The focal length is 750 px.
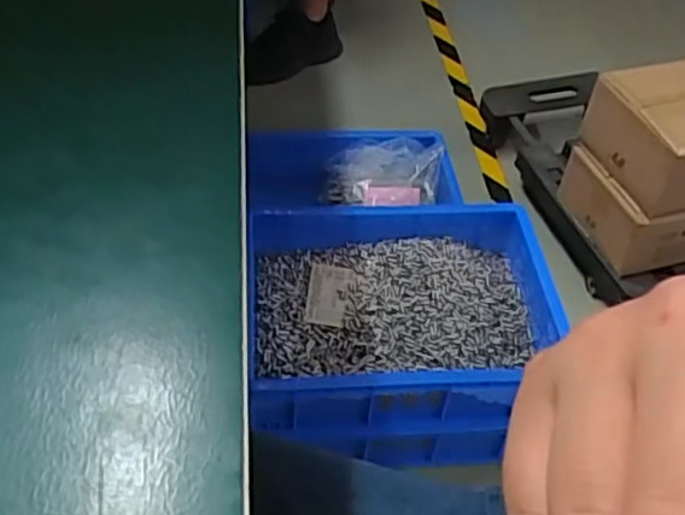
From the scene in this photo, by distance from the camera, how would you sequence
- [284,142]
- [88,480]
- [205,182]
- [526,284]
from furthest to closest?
[284,142], [526,284], [205,182], [88,480]

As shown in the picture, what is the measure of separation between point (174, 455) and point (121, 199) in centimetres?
10.7

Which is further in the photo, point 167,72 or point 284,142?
point 284,142

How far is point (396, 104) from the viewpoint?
5.017 feet

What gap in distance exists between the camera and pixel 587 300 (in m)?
1.257

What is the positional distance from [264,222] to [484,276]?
30.8cm

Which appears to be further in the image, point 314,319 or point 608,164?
point 608,164

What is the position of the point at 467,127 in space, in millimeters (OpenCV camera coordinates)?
(246, -257, 1490)

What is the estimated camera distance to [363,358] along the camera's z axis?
94.6cm

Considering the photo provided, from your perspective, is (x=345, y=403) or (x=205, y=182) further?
(x=345, y=403)

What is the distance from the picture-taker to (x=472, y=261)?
105.1 cm

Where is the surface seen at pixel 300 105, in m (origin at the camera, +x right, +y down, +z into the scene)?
(-0.082, -0.299, 1.483)

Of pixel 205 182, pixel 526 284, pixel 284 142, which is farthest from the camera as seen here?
pixel 284 142

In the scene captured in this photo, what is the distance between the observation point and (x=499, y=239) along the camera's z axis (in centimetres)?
109.2

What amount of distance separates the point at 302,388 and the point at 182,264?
0.610 metres

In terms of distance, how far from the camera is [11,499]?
7.99 inches

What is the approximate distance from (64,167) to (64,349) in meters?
0.084

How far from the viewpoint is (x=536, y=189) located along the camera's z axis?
1.333m

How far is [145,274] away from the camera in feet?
0.840

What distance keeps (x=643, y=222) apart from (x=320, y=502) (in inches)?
32.00

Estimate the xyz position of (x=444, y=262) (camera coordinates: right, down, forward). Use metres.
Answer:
(0.137, 0.007, 1.017)

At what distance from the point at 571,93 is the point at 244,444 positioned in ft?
4.649

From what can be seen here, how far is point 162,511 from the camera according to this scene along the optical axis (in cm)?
20.0
